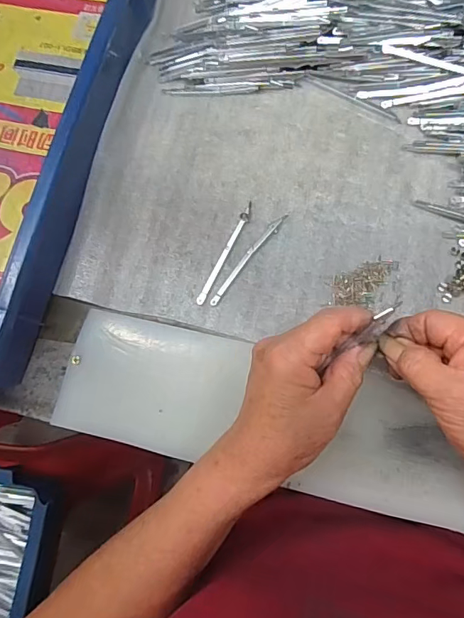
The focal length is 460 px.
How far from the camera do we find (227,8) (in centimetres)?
39.3

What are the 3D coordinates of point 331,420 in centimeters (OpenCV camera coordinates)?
(5.6, 6.2, 26.2)

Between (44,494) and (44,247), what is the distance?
24.9cm

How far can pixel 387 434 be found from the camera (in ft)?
1.086

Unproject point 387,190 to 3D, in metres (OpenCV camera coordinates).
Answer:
(0.129, -0.099, 0.370)

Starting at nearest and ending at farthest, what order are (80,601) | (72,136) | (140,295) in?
(80,601) → (72,136) → (140,295)

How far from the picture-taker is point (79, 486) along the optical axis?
57.9 centimetres

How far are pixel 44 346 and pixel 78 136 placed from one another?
0.171 meters

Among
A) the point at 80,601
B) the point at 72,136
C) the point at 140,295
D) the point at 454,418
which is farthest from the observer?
the point at 140,295

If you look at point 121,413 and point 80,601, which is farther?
point 121,413

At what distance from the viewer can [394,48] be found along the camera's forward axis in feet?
1.179

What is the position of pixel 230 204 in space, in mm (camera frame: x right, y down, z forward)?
(-1, -90, 384)

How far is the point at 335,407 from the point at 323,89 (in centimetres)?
27.9

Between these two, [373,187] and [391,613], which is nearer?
[391,613]

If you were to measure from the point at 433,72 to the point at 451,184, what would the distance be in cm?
9.5

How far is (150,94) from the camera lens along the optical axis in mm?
406

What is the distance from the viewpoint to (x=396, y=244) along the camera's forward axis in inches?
14.22

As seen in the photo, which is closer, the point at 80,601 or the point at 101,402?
the point at 80,601

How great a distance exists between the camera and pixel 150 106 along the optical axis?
0.405m

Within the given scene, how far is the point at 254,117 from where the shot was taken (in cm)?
39.6

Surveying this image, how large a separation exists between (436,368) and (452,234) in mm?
148

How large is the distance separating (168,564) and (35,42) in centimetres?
45.0

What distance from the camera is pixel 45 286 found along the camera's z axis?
1.201 feet
